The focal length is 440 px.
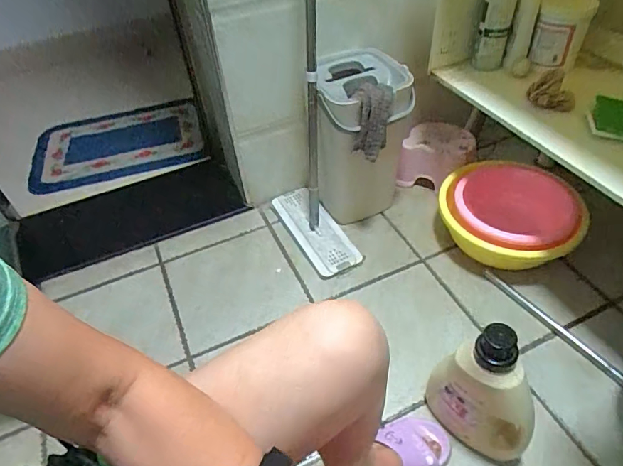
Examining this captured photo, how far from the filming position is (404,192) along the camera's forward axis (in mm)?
1322

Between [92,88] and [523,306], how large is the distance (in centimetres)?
167.0

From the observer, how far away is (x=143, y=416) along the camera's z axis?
350mm

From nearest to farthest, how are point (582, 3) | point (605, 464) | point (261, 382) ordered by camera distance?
point (261, 382)
point (605, 464)
point (582, 3)

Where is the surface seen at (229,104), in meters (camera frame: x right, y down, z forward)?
(-0.202, -0.317, 1.080)

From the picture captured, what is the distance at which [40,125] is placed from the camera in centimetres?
157.5

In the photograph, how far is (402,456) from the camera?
746mm

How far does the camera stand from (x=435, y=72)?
3.339ft

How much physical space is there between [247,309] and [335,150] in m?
0.44

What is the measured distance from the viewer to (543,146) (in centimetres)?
81.3

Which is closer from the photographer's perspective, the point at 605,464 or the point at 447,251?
the point at 605,464

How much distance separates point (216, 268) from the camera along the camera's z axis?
1.15 meters

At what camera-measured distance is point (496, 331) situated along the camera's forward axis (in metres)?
0.63

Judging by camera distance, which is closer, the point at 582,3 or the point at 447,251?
the point at 582,3

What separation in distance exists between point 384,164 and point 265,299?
435 mm

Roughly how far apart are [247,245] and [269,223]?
0.09 metres

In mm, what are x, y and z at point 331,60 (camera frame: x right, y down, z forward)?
(49, -435, 1103)

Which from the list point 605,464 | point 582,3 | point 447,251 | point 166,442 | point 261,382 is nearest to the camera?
point 166,442

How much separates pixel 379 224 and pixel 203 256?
0.48 metres

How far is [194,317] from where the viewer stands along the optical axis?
3.506ft

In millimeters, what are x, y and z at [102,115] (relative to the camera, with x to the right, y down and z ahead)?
(-780, -440, 1642)

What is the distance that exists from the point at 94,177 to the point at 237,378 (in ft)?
4.03
